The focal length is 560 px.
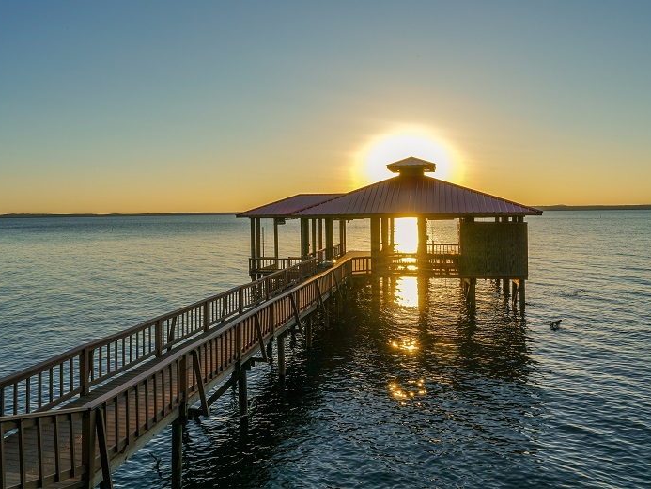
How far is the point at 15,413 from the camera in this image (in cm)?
851

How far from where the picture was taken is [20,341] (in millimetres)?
26459

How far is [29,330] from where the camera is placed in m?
29.1

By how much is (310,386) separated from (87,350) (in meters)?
8.77

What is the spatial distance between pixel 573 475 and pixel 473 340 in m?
11.7

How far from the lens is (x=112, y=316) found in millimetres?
32937

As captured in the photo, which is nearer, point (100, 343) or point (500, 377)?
point (100, 343)

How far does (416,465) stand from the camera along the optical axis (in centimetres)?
1257

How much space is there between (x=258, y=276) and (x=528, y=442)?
2141cm

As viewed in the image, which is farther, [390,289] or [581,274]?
[581,274]

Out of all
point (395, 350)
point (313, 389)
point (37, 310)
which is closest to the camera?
point (313, 389)

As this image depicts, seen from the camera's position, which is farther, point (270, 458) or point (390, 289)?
point (390, 289)

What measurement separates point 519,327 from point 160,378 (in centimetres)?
1909

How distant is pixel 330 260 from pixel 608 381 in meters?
16.0

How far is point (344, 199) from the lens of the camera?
30062 mm

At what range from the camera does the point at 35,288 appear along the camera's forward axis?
46323 millimetres

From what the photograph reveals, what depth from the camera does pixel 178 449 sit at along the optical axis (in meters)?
11.5

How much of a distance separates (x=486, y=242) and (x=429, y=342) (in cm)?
633

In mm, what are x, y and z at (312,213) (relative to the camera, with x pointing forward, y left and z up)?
(28916, 681, 1574)

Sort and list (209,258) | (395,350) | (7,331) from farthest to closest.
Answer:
(209,258)
(7,331)
(395,350)

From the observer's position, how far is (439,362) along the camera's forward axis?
20585 millimetres

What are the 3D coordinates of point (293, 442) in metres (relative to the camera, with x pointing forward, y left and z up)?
(13.92, 0.79, -4.92)

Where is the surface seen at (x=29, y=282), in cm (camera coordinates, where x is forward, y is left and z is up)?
(5023, 2670, -344)
